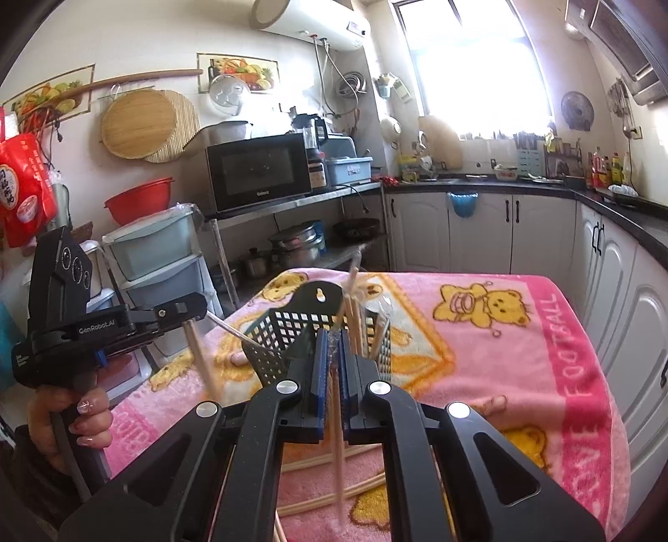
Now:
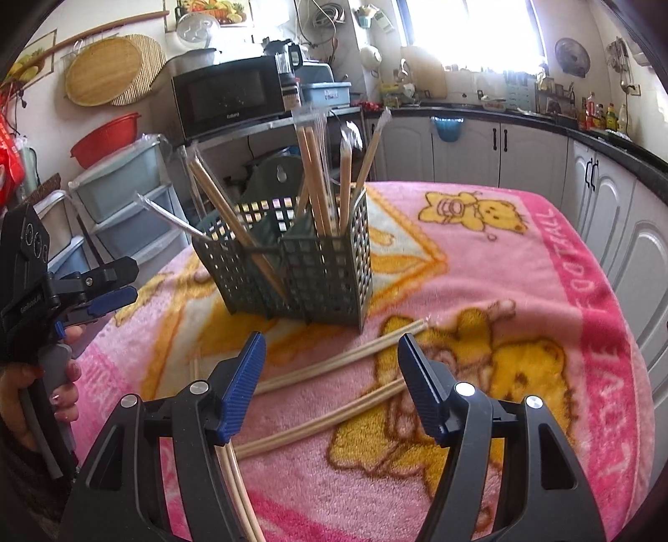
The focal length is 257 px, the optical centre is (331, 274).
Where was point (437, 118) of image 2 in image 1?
[453, 194]
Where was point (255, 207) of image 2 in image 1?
[295, 316]
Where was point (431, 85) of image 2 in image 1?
[447, 156]
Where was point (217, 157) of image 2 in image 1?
[246, 229]
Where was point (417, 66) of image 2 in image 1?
[434, 137]
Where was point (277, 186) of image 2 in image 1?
[316, 303]
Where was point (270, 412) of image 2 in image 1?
[306, 484]
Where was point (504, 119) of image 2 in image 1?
[516, 189]
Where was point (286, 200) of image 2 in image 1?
[323, 317]
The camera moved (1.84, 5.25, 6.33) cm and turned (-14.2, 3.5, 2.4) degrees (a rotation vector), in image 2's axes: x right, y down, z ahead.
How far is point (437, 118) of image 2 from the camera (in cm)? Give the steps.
Same point in image 1: (453, 194)
Lens distortion: too large to triangulate
Depth by eye ~ 109.5 cm
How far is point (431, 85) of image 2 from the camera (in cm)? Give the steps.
Same point in image 1: (447, 156)
Lens distortion: too large to triangulate
Depth by eye ~ 139.3 cm
